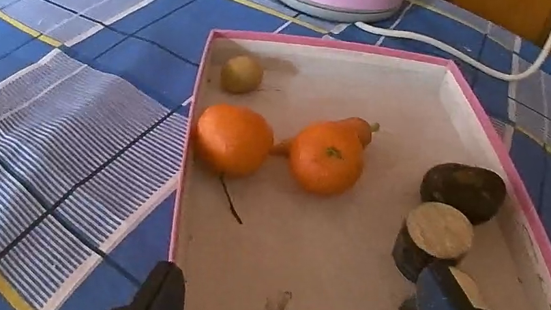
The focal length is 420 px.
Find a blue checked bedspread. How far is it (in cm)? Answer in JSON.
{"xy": [13, 107], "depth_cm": 23.4}
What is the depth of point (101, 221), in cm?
19.0
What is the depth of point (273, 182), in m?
0.227
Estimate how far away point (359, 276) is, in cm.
19.5
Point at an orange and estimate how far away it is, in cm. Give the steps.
Pixel: (232, 134)
Edges: (197, 122), (266, 157)
Apparent span = √((266 − 197)² + (157 − 122)²) = 77 px
True span ≈ 3.9 cm
Distance = focal length × true span / apparent span = 420 × 3.9 / 77 = 21.3 cm
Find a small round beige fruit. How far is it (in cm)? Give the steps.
Pixel: (240, 76)
Edges: (220, 74), (262, 74)
Apparent span = 262 − 220 = 42 px
True span ≈ 2.7 cm
Distance = focal length × true span / apparent span = 420 × 2.7 / 42 = 27.0 cm
